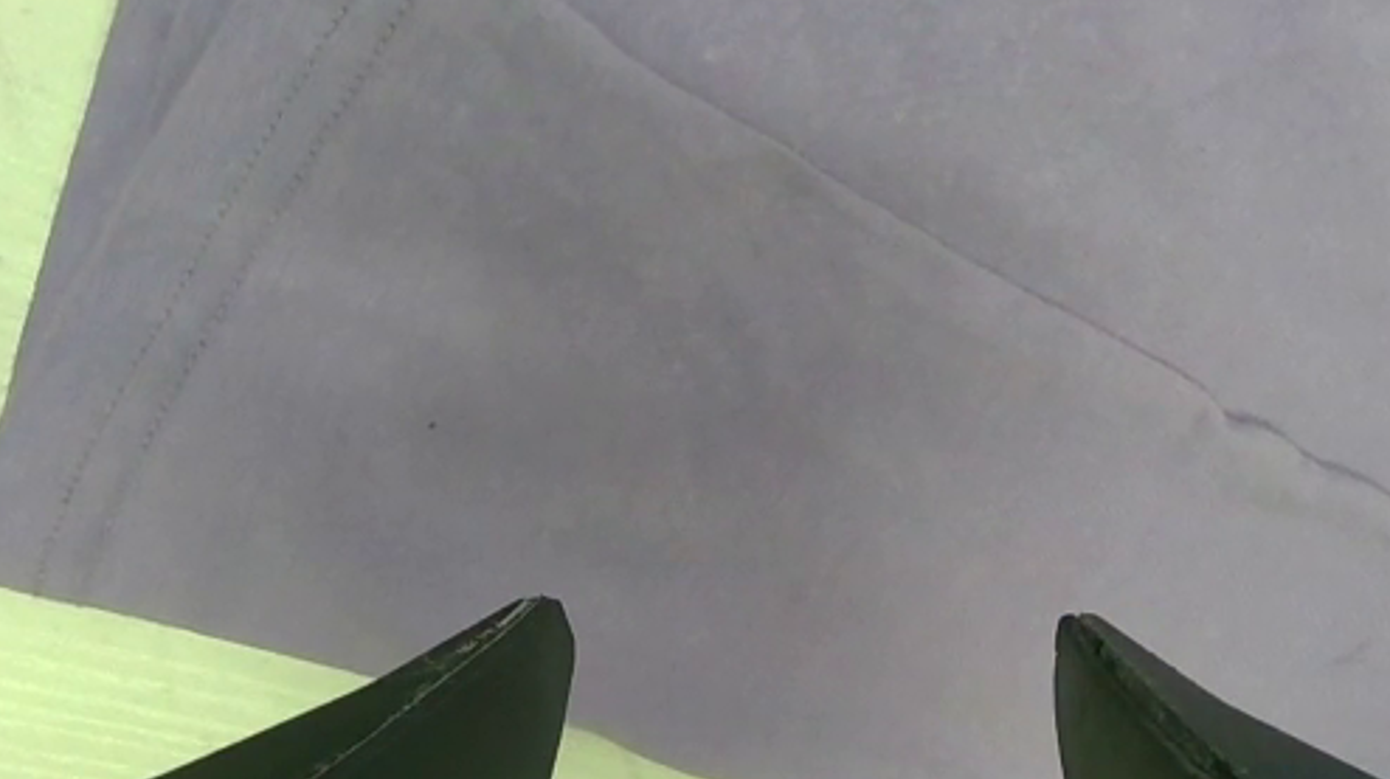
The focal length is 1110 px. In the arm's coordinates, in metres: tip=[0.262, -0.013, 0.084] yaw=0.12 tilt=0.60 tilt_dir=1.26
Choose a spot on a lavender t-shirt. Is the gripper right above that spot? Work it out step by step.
Lavender t-shirt: pixel (935, 243)
Going straight down, the gripper lands at: (724, 475)
Gap right in the picture ≈ 0.041 m
Gap up in the picture ≈ 0.043 m
Picture right, in the arm's axes = (cos(yaw), sin(yaw)) = (cos(0.12), sin(0.12)) = (0.993, 0.120)
Picture up, in the arm's axes = (-sin(yaw), cos(yaw)) = (-0.120, 0.993)
Move = gap right · picture right + gap up · picture up = 0.041 · (0.993, 0.120) + 0.043 · (-0.120, 0.993) = (0.036, 0.048) m
Target = tip + move = (0.262, -0.013) + (0.036, 0.048) = (0.298, 0.035) m
Length of the move = √(0.036² + 0.048²) = 0.060 m
Lined up (within 0.02 m)? 0.060 ≥ 0.02, so no
